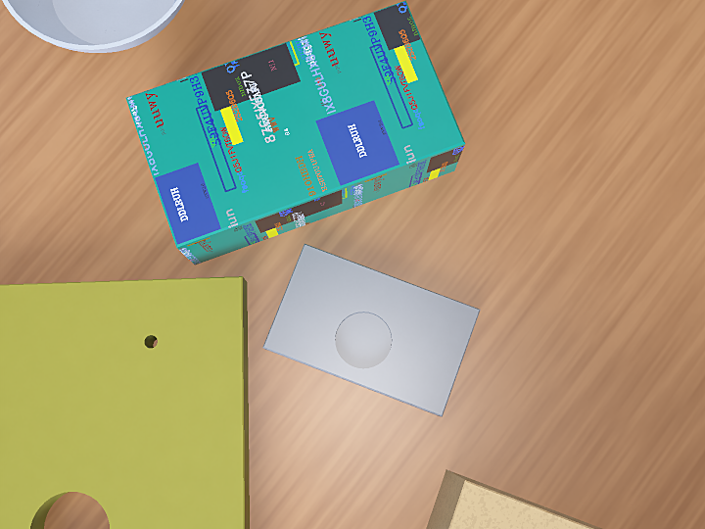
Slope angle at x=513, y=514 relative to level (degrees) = 0
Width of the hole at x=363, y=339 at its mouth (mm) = 24
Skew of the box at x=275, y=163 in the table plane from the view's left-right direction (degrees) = 20
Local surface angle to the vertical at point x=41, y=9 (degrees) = 29
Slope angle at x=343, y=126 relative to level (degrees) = 0
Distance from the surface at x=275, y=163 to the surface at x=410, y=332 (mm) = 89
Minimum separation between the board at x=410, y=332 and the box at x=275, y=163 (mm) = 9
